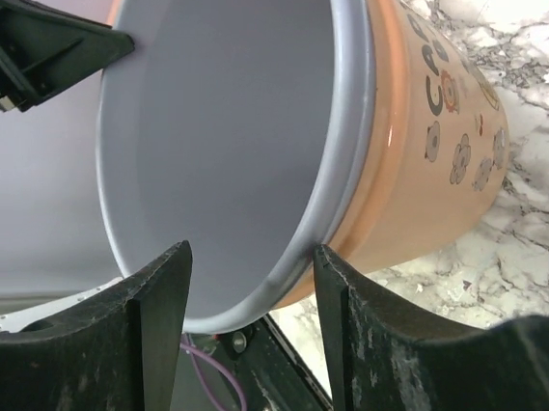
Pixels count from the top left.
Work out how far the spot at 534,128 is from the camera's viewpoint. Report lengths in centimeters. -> Close to 33.4 centimeters.
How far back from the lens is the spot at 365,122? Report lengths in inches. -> It's 5.4 inches away.
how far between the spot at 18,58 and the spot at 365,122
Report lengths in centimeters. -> 26.0 centimeters
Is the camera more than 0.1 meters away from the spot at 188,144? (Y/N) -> Y
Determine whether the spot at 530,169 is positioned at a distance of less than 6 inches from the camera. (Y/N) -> N
